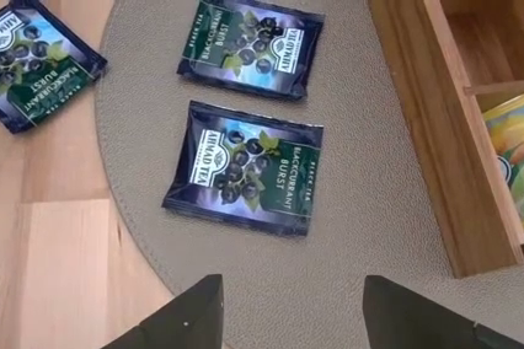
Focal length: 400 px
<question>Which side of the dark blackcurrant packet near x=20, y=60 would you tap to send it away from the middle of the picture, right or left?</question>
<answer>right</answer>
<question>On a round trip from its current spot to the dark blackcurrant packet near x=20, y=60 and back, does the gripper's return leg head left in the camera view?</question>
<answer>no</answer>
